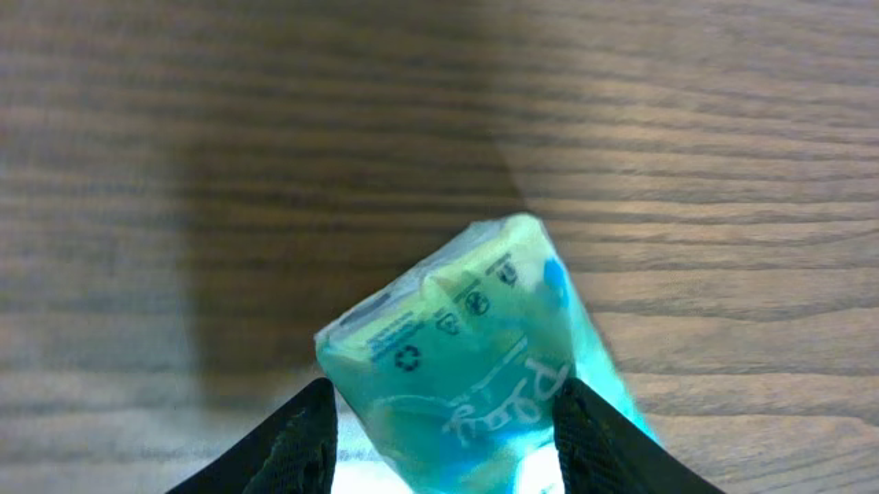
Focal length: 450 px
Question: The teal packet: lateral and vertical shift needed to align the TCP?
Answer: right by 0.2 cm and up by 1.6 cm

